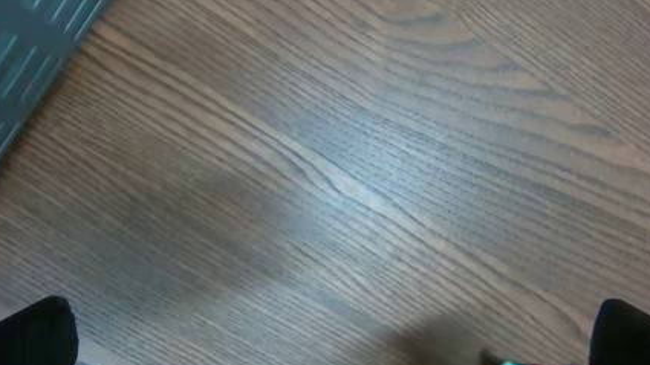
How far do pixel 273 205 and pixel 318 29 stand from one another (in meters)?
0.112

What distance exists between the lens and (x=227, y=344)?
305mm

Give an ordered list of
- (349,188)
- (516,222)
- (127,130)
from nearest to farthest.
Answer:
(127,130)
(349,188)
(516,222)

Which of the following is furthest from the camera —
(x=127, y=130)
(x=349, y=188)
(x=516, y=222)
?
(x=516, y=222)

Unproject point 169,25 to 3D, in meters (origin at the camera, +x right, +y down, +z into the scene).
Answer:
(-0.092, -0.093, 0.289)

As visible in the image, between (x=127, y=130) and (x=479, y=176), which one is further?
(x=479, y=176)

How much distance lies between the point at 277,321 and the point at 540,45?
250 millimetres

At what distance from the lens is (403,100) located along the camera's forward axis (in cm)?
31.5

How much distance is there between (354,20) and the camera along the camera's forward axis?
307mm

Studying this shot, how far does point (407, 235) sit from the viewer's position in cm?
32.0

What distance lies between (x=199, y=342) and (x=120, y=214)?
9.0 centimetres

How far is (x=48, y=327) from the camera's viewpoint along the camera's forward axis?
0.089 meters

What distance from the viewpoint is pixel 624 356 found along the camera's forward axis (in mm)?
81

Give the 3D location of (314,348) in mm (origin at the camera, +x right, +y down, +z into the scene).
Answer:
(-7, 103, 315)

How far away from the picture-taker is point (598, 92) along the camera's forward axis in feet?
1.109

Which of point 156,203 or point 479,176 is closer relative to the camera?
point 156,203

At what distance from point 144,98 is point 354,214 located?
0.473 feet

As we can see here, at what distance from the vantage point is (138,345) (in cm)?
29.7

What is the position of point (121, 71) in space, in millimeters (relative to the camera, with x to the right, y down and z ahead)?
(-119, -65, 286)

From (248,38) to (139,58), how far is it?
0.065 meters

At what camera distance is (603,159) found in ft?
1.119

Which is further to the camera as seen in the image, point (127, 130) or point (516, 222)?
point (516, 222)

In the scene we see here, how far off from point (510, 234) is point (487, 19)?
14.4cm
